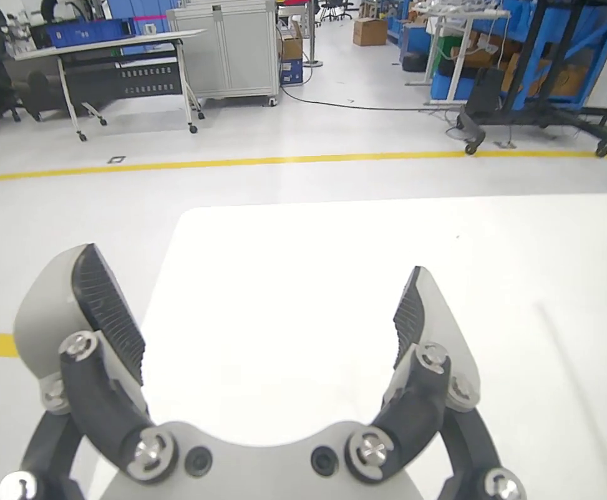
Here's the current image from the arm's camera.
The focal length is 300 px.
Input: What depth would a depth sensor at the camera report for point (322, 80)?
A. 3982cm
B. 374cm
C. 823cm
D. 1810cm
Output: B
Input: Which is further off, point (488, 360) or point (488, 11)?
A. point (488, 360)
B. point (488, 11)
Output: B
Input: If I'm looking through this camera, how far away is point (288, 395)?
A. 42cm
B. 28cm
Output: B
Input: So which is further, point (320, 65) or point (512, 153)?
A. point (512, 153)
B. point (320, 65)
Output: B
Input: Report the depth value at point (3, 163).
A. 65cm
B. 35cm
C. 229cm
D. 122cm
Output: C
